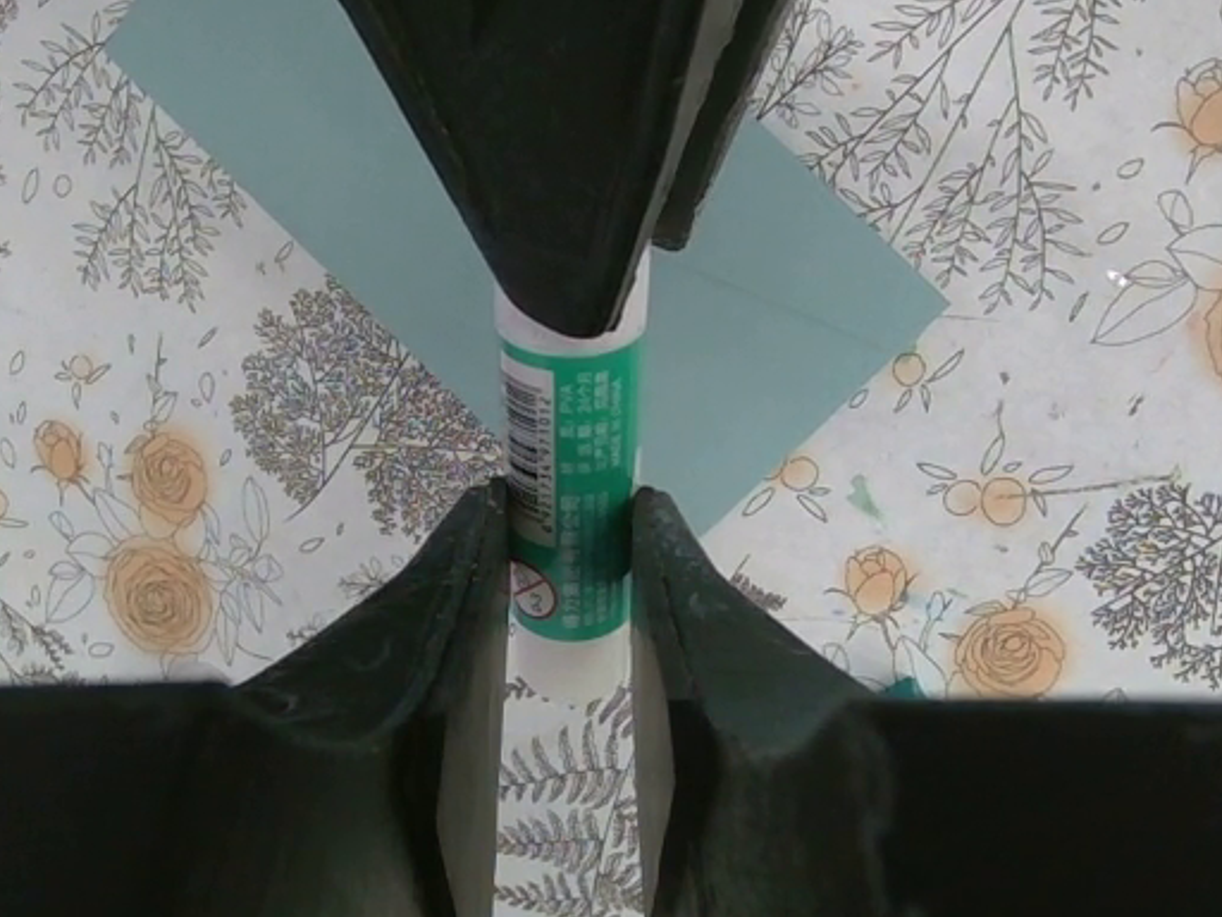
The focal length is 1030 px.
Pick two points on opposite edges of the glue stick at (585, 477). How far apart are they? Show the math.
Actual size ≈ 1.7 cm
Endpoints: (509, 477), (636, 477)
Size in the image = 636 - 509 = 127 px
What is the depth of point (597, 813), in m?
0.30
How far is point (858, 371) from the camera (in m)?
0.26
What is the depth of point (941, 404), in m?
0.26
